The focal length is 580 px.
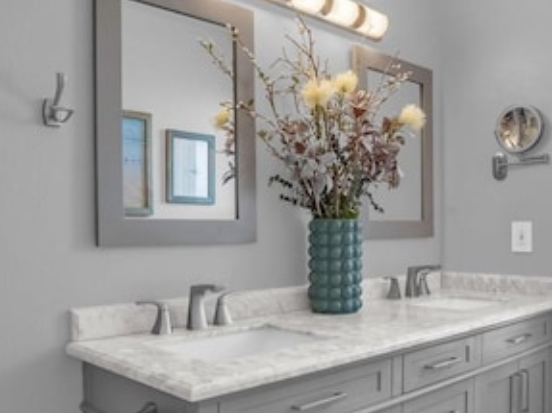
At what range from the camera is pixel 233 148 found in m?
1.94

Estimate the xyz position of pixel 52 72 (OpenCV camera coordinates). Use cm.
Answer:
(-59, -35, 153)

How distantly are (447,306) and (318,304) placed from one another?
716 mm

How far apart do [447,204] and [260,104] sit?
49.7 inches

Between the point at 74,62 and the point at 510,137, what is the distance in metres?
1.92

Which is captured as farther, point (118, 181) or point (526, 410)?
point (526, 410)

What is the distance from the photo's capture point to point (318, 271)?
203 cm

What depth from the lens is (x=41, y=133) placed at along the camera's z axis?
150 cm

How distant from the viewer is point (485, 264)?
274 cm

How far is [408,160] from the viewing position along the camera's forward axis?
270 cm

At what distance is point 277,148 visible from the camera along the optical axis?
210 centimetres

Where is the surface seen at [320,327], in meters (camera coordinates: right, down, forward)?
(0.13, 0.37, 1.77)

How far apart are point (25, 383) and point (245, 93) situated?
113cm

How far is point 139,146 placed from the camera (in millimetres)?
1693

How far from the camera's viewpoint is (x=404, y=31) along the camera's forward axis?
2.75 m

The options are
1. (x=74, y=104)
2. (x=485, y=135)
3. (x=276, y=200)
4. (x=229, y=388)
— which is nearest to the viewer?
(x=229, y=388)

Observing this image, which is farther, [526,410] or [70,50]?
[526,410]

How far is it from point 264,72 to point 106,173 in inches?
29.8

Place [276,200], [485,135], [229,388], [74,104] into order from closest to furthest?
1. [229,388]
2. [74,104]
3. [276,200]
4. [485,135]

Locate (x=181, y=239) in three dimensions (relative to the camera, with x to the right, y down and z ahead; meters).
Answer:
(-0.29, 0.10, 1.77)

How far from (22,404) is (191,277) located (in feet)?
1.99

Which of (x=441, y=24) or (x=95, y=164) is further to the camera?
(x=441, y=24)

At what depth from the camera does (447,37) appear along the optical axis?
2922 mm
